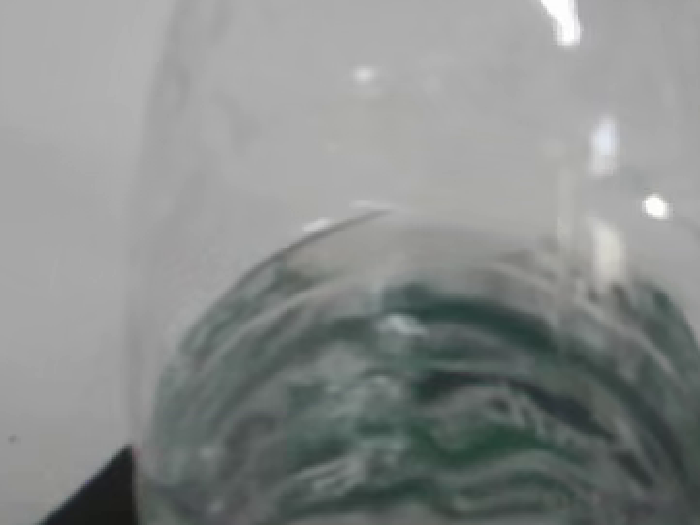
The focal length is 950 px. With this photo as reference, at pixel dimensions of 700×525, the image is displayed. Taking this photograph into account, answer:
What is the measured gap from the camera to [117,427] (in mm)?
228

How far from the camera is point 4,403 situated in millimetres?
233

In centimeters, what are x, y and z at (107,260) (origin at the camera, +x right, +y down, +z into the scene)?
(-6.9, -0.1, 27.9)

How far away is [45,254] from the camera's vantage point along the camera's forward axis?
28.1 cm

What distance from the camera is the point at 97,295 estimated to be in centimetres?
26.7

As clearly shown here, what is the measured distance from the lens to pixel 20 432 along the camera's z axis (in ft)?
0.741

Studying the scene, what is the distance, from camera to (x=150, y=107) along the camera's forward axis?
0.354 metres

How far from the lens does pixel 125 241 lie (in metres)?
0.287

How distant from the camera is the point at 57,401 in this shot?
0.767 feet

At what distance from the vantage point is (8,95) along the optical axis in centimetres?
36.0
